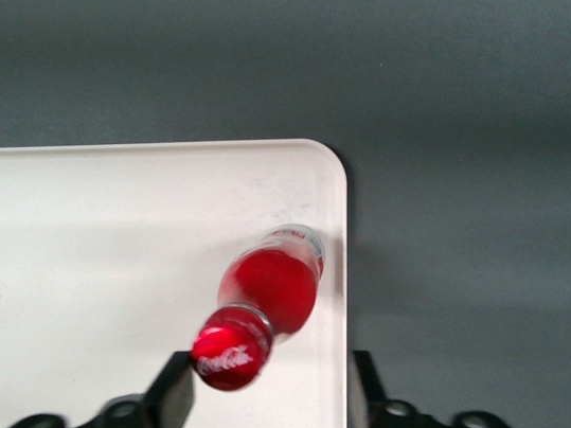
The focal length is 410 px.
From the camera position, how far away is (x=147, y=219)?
33.7cm

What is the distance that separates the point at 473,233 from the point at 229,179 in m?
0.193

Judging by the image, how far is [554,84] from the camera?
29.3 cm

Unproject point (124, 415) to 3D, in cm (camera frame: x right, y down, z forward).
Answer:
(-4.0, 5.1, 10.1)

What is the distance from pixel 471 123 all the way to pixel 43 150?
1.122ft

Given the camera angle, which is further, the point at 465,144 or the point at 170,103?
the point at 170,103

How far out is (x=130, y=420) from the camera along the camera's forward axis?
99mm

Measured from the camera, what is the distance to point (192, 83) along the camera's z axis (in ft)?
1.061

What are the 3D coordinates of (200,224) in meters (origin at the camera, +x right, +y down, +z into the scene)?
(-0.068, 0.008, 0.331)

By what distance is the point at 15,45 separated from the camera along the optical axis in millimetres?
337

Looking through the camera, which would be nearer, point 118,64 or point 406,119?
point 406,119

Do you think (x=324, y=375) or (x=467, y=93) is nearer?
(x=467, y=93)

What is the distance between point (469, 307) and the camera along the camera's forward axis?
313 millimetres

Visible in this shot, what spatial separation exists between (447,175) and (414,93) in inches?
2.59

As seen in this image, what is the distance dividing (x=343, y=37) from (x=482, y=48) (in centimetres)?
10.1

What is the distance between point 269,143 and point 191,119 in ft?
0.216

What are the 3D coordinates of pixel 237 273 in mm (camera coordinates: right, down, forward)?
(-24, 30, 202)

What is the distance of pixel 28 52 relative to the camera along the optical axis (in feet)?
1.104

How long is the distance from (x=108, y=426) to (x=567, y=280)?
0.330m

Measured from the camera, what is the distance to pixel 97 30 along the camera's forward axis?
0.328 meters

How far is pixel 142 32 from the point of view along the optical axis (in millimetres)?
324
